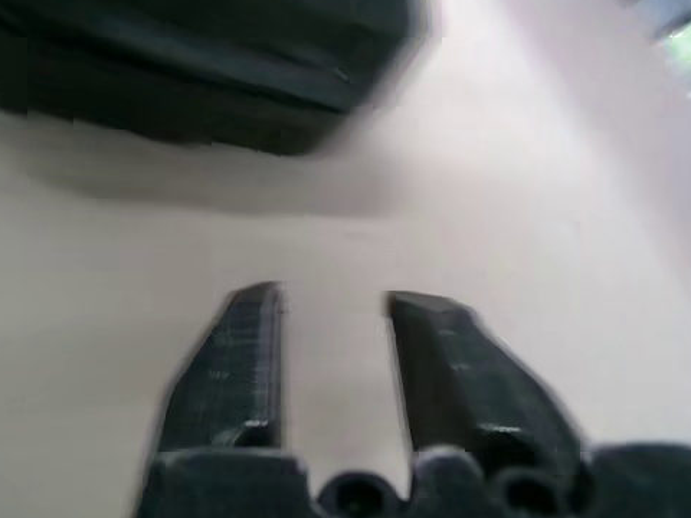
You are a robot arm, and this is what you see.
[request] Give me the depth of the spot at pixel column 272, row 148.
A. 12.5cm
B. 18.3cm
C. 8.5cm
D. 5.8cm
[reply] B.
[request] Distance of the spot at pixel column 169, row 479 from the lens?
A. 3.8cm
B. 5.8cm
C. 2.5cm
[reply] B.
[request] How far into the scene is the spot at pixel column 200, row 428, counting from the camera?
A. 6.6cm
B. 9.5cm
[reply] A.
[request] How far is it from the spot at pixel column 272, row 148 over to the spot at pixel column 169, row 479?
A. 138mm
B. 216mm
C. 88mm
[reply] A.
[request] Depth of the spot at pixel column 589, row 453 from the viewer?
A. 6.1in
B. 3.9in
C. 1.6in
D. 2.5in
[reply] D.
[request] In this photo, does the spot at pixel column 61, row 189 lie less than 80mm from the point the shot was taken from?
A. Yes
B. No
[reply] B.
